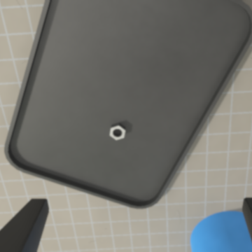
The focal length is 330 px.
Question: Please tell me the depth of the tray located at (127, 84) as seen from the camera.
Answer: It's about 28.0 centimeters away.

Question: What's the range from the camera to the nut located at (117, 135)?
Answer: That's 30.0 centimeters.

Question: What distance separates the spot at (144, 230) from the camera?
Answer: About 36.1 centimeters from the camera.

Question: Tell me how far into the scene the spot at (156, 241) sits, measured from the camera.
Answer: I'd say 36.9 centimeters.

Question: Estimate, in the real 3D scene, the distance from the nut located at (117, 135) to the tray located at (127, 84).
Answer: I get 4.9 centimeters.

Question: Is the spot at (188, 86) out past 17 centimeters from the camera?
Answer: yes

